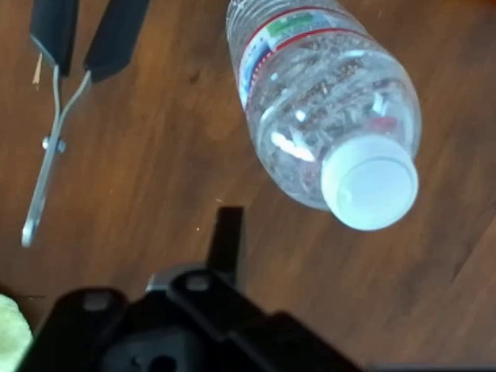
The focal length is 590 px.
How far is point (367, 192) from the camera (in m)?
0.176
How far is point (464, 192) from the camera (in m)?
0.422
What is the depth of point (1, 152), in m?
0.360
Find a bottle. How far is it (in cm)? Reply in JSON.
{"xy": [326, 88], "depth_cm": 19.2}
